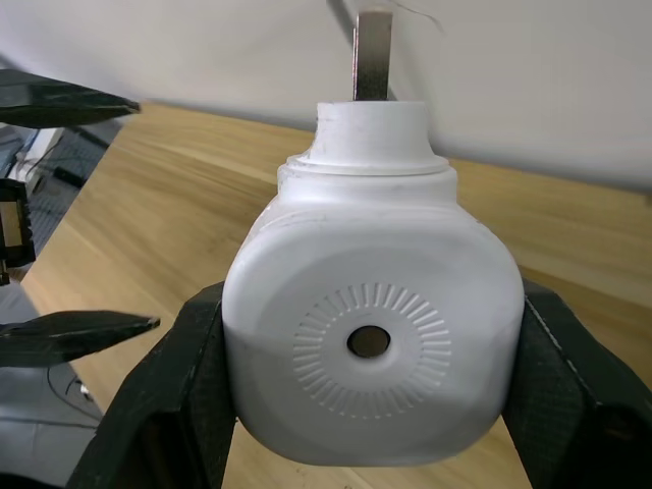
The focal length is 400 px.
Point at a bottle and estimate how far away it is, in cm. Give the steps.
Pixel: (372, 301)
Edges: (372, 102), (372, 465)
Size in the image = 465 − 102 = 363 px
Physical size ≈ 6.9 cm
Distance from the camera = focal length × physical size ÷ size in the image = 400 × 6.9 ÷ 363 = 7.6 cm
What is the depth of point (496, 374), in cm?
7.5
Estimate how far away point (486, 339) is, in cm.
7.2
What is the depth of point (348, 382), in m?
0.08
